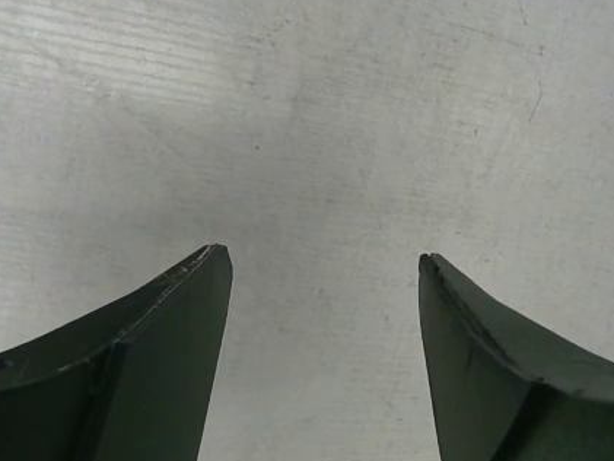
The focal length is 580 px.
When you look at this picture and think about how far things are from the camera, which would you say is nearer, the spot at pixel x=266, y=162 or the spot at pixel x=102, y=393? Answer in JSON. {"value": "spot at pixel x=102, y=393"}
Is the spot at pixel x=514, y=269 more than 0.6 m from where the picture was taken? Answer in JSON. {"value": false}
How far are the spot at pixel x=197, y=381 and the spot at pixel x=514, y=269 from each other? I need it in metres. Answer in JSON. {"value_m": 0.212}
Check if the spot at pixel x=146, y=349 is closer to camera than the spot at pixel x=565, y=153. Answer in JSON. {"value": true}
